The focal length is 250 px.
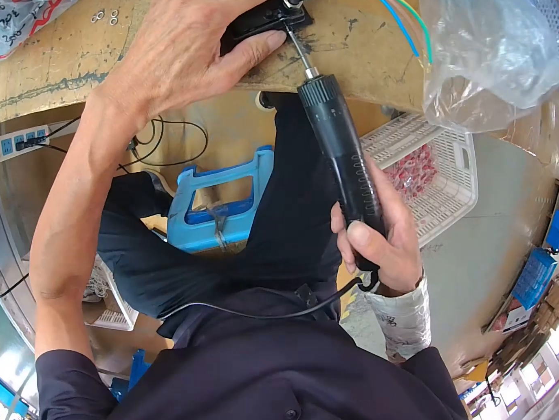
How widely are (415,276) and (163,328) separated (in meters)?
0.425

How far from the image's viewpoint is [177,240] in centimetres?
53.2

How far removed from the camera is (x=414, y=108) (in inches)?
8.73

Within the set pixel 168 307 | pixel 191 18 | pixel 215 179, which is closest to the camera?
pixel 191 18

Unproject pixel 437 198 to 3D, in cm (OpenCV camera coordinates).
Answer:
(76.8, -4.5, 103.1)

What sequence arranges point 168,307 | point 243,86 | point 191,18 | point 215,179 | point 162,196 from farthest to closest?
point 162,196 > point 215,179 > point 168,307 > point 243,86 > point 191,18

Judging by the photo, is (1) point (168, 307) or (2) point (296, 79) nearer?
(2) point (296, 79)

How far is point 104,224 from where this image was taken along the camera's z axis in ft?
1.400

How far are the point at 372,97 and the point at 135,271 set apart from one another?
0.467m

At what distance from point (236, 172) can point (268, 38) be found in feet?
2.104

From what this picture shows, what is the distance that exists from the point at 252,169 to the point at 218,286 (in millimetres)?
456

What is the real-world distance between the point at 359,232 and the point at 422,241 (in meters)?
0.914

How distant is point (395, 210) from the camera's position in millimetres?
227

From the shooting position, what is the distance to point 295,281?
43.3 cm

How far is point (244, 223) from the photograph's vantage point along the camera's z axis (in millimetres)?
534

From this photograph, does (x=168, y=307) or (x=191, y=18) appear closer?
(x=191, y=18)

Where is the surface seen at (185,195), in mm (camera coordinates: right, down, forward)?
(-280, -43, 713)

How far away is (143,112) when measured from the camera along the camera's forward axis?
0.148 meters

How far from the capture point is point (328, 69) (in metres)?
0.198

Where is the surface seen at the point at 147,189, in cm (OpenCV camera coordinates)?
(-43.5, -6.6, 75.0)

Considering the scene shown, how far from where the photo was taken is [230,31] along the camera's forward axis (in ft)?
0.512

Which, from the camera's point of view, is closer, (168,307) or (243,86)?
(243,86)

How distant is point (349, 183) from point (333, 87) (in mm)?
82
